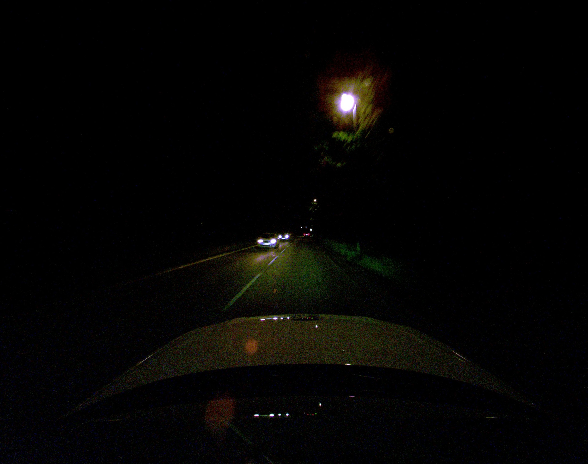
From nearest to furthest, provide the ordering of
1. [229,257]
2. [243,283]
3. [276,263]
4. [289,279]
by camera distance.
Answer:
[243,283] → [289,279] → [276,263] → [229,257]

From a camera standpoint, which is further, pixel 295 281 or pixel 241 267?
pixel 241 267

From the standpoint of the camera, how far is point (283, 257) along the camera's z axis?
13089 millimetres

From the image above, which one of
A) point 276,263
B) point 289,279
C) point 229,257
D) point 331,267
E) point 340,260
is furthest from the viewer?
point 229,257

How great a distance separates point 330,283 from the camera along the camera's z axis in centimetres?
656

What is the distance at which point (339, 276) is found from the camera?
7.50 metres

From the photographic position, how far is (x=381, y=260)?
24.5 feet

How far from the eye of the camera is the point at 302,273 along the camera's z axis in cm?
808

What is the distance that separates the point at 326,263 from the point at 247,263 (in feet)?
12.8

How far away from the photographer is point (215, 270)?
29.5 feet

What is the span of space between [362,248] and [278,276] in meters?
6.89

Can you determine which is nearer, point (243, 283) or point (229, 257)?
point (243, 283)

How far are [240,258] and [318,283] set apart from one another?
7797 mm

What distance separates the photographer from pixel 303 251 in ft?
56.7

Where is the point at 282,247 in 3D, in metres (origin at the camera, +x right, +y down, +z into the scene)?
(-1.54, 1.67, 21.56)

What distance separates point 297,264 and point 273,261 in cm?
160

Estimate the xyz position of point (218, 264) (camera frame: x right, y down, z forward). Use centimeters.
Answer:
(-388, 162, 1071)

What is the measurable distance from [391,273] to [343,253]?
6.48 meters

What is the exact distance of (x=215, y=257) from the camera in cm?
1351

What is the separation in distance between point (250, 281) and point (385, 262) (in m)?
4.30

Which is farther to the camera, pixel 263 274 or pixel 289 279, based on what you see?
pixel 263 274

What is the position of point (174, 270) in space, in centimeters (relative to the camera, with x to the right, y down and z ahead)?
(-514, 164, 913)

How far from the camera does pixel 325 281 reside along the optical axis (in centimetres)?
684
